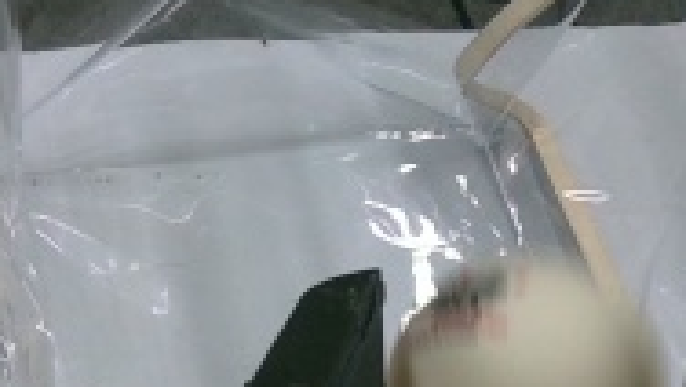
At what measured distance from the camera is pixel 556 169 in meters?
0.363

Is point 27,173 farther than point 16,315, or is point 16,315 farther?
point 27,173

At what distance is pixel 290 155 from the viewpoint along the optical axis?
353mm

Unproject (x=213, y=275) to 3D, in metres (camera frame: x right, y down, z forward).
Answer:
(-0.049, 0.033, 0.321)

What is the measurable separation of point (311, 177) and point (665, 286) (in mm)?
165

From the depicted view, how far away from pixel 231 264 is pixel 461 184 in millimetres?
107

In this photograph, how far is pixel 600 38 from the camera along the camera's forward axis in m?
0.411

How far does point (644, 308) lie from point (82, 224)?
0.234 m

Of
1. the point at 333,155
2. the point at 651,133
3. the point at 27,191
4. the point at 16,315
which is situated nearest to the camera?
the point at 16,315

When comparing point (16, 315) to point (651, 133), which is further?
point (651, 133)

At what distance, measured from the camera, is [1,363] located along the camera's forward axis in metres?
0.294

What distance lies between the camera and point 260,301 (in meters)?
0.317

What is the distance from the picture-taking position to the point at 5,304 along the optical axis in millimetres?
306

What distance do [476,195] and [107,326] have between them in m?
0.161

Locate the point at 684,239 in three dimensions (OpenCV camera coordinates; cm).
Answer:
(16.1, 2.0, 35.6)

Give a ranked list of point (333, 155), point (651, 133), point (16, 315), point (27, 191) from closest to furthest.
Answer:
point (16, 315), point (27, 191), point (333, 155), point (651, 133)

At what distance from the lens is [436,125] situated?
1.207ft

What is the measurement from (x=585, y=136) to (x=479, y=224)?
3.01 inches

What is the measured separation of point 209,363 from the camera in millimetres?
302

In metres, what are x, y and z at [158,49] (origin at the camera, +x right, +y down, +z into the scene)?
(-0.077, -0.061, 0.368)

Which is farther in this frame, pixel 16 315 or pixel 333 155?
pixel 333 155

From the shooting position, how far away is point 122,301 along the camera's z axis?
311 millimetres
